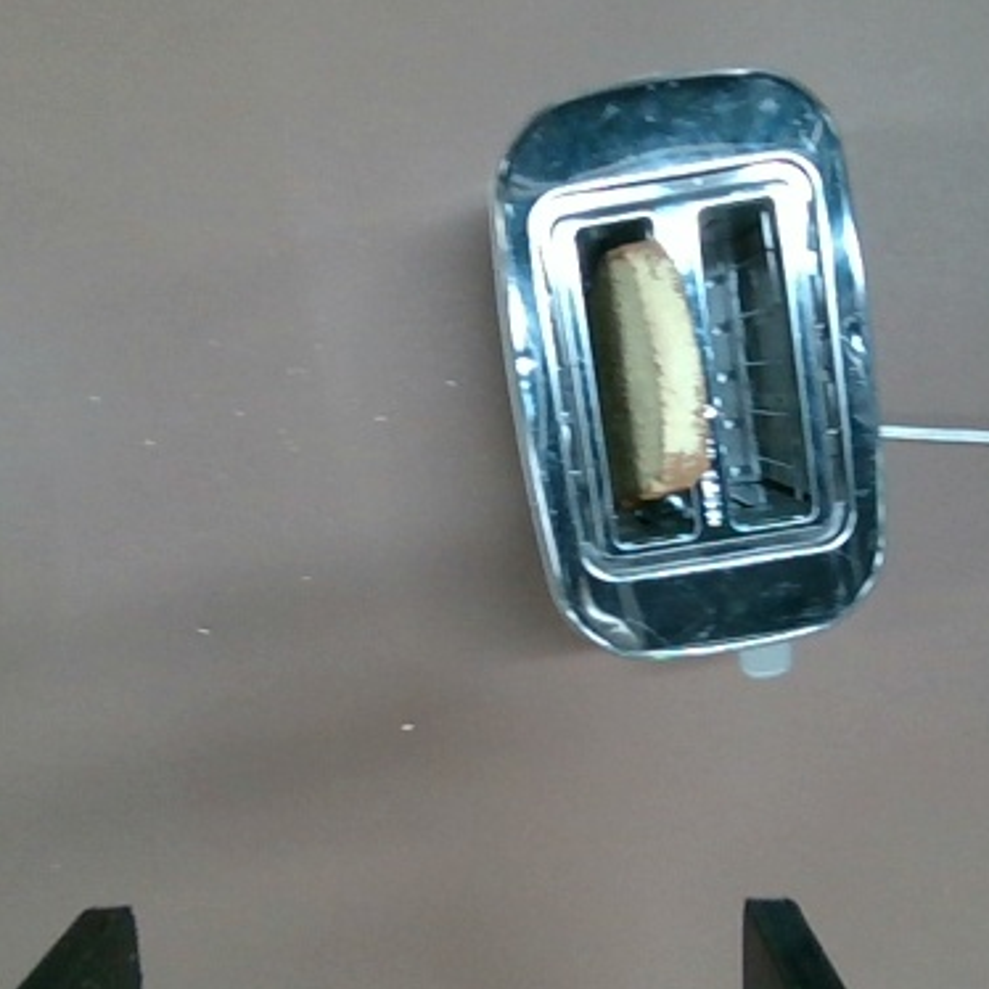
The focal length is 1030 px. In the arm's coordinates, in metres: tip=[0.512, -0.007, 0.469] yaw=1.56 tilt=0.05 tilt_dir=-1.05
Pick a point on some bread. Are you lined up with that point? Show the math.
Bread: pixel (654, 371)
Where the gripper would land: (522, 536)
Offset right in the picture ≈ 0.059 m
Offset up in the picture ≈ 0.094 m
Picture right, in the arm's axes = (cos(yaw), sin(yaw)) = (cos(1.56), sin(1.56)) = (0.011, 1.000)
Picture up, in the arm's axes = (-sin(yaw), cos(yaw)) = (-1.000, 0.011)
Move = offset right × picture right + offset up × picture up = 0.059 × (0.011, 1.000) + 0.094 × (-1.000, 0.011) = (-0.093, 0.060) m
Goal = tip + move = (0.512, -0.007) + (-0.093, 0.060) = (0.419, 0.053) m
Length of the move = √((-0.093)² + 0.060²) = 0.111 m
Lined up (within 0.02 m)? 0.111 ≥ 0.02, so no
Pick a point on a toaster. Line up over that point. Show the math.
Toaster: pixel (823, 437)
Where the gripper would land: (522, 536)
Offset right in the picture ≈ 0.137 m
Offset up in the picture ≈ 0.065 m
Picture right, in the arm's axes = (cos(yaw), sin(yaw)) = (cos(1.56), sin(1.56)) = (0.011, 1.000)
Picture up, in the arm's axes = (-sin(yaw), cos(yaw)) = (-1.000, 0.011)
Move = offset right × picture right + offset up × picture up = 0.137 × (0.011, 1.000) + 0.065 × (-1.000, 0.011) = (-0.063, 0.138) m
Goal = tip + move = (0.512, -0.007) + (-0.063, 0.138) = (0.449, 0.131) m
Length of the move = √((-0.063)² + 0.138²) = 0.152 m
Lined up before moving (within 0.02 m)? 0.152 ≥ 0.02, so no
